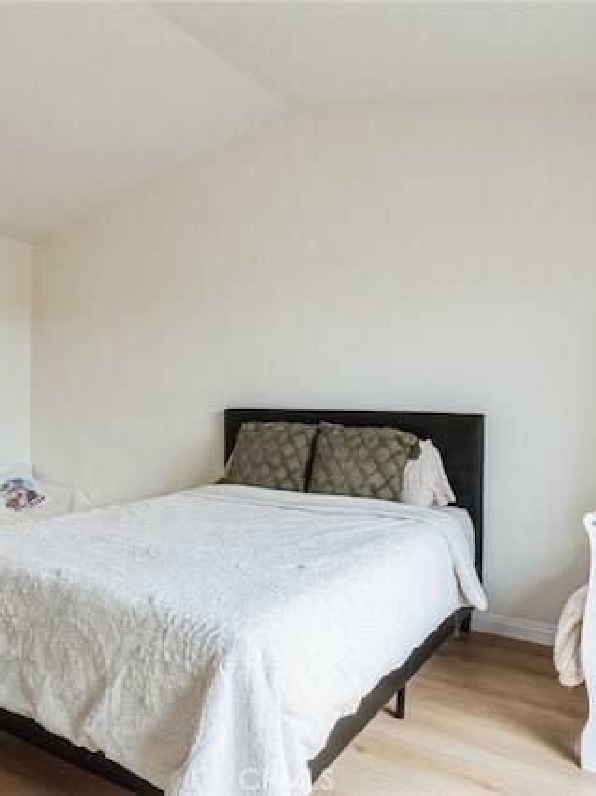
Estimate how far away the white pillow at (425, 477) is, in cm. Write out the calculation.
Endpoints: (428, 439), (428, 507)
True size ≈ 32.7 cm
Size in the image = 507 - 439 = 68 px
Focal length ≈ 660 px
Depth = focal length · true size / size in the image = 660 · 32.7 / 68 = 317.4 cm
